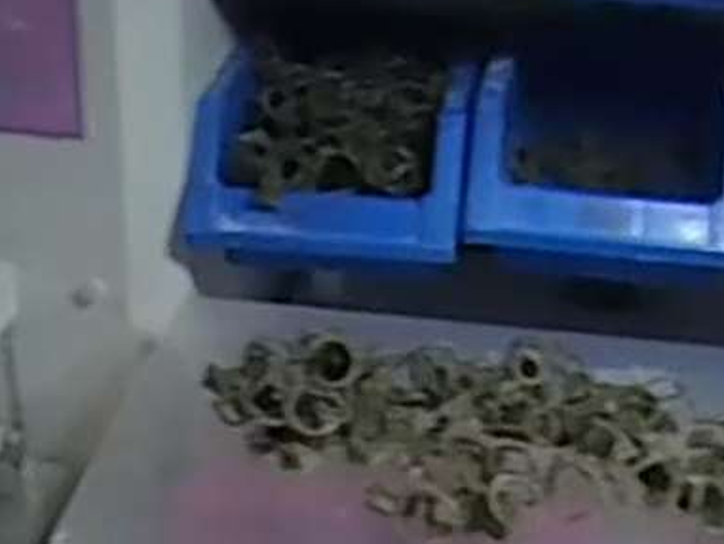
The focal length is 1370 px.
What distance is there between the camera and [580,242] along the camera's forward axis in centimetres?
58.5

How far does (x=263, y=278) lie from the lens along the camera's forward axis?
0.815 meters

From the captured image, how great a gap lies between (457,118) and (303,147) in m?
0.076

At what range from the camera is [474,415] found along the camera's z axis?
49.5 centimetres

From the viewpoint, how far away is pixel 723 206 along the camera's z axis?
1.894ft

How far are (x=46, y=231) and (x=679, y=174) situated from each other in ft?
0.993

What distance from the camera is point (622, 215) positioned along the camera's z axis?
0.576 metres

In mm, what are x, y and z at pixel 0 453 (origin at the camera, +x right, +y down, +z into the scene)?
(-165, 83, 646)

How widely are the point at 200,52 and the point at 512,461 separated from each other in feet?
0.847

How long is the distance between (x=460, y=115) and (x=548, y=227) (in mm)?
65

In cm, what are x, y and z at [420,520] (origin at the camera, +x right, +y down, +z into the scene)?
(2.0, 8.4, 46.9)

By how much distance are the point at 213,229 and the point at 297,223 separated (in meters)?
0.038

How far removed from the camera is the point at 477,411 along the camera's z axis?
19.54 inches

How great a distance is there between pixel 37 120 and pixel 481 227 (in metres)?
0.195

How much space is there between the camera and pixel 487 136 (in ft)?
1.957

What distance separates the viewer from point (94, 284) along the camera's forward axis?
629mm

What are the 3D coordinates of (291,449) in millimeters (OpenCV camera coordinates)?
(-25, 63, 492)

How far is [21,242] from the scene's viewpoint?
0.622m
